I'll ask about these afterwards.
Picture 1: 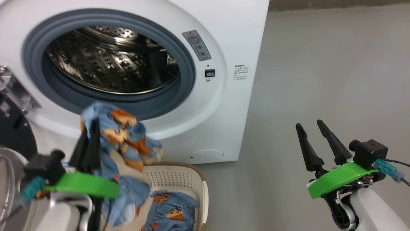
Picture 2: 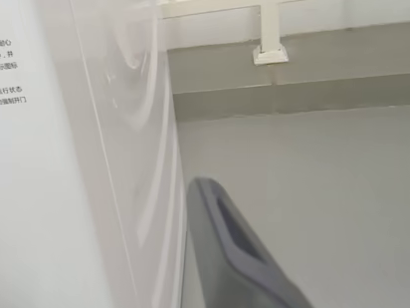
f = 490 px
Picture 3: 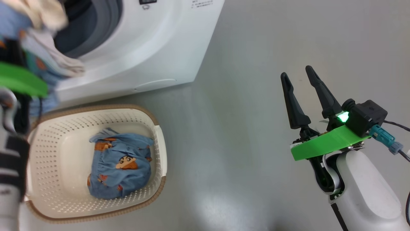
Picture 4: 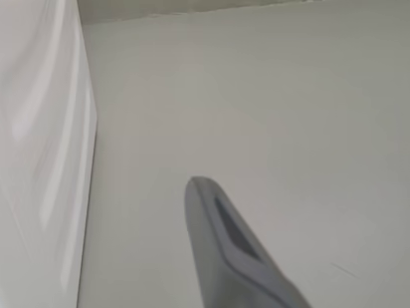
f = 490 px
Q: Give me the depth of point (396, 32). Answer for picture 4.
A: ~0.902 m.
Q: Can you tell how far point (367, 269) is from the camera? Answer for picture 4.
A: ~0.566 m.
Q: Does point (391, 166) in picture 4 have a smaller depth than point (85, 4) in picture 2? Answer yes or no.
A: No.
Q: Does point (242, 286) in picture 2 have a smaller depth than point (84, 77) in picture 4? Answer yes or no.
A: Yes.
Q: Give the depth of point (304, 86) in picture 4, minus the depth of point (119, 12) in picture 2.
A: 0.421 m.
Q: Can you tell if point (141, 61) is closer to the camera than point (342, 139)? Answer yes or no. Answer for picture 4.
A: No.
